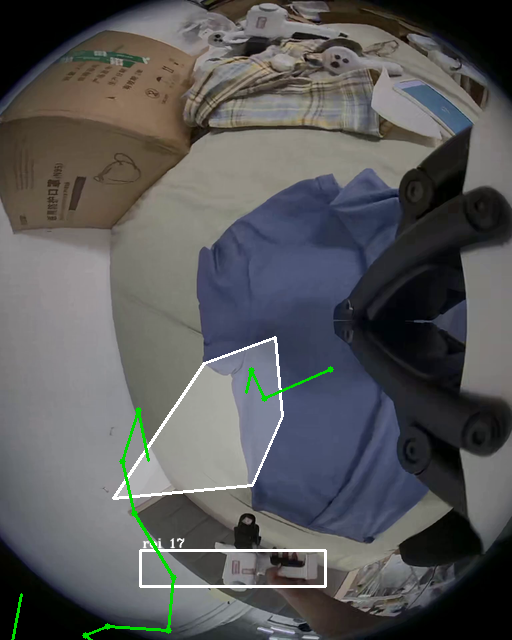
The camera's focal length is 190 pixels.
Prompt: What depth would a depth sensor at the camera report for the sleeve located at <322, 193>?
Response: 16.7 cm

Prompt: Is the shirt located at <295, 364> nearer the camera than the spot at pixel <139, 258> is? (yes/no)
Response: yes

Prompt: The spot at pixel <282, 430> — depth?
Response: 25.0 cm

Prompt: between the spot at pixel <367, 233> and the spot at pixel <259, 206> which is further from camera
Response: the spot at pixel <259, 206>

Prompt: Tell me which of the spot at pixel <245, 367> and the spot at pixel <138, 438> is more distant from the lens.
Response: the spot at pixel <138, 438>

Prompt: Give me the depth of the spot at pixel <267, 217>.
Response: 21.0 cm

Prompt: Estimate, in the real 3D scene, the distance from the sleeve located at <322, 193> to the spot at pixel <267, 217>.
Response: 7.4 cm

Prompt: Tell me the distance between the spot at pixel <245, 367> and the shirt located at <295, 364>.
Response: 7.9 cm

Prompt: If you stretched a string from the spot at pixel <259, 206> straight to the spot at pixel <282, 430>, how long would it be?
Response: 31.3 cm

